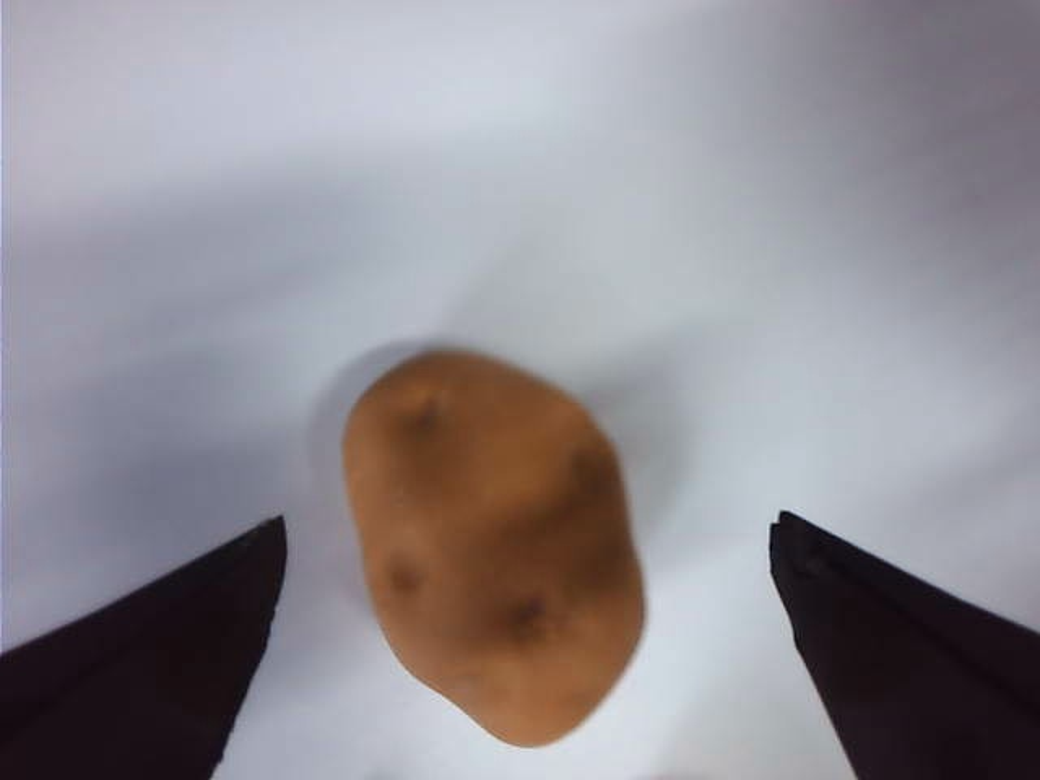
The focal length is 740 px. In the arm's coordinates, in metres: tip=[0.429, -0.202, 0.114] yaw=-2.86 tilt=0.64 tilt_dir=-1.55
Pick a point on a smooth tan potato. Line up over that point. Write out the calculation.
Smooth tan potato: pixel (488, 545)
Where the gripper would land: (508, 547)
Error right in the picture ≈ -0.005 m
Error up in the picture ≈ 0.001 m
Picture right, in the arm's axes = (cos(yaw), sin(yaw)) = (cos(-2.86), sin(-2.86)) = (-0.961, -0.278)
Picture up, in the arm's axes = (-sin(yaw), cos(yaw)) = (0.278, -0.961)
Move = error right × picture right + error up × picture up = -0.005 × (-0.961, -0.278) + 0.001 × (0.278, -0.961) = (0.005, 0.000) m
Target = tip + move = (0.429, -0.202) + (0.005, 0.000) = (0.434, -0.202) m
Length of the move = √(0.005² + 0.000²) = 0.005 m
Lined up already (within 0.02 m)? 0.005 < 0.02, so yes
